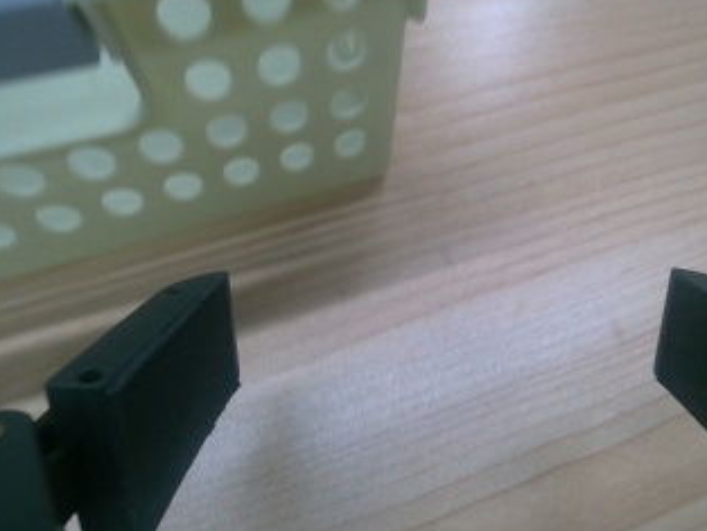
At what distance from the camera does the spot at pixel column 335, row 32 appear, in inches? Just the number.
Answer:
4.2
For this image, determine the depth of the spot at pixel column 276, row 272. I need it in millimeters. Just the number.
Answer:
145
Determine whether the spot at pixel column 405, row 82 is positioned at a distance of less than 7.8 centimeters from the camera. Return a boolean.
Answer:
false
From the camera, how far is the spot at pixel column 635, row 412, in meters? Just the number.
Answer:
0.121
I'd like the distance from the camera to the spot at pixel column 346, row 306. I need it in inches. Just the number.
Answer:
5.5
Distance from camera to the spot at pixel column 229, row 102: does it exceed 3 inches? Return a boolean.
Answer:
true
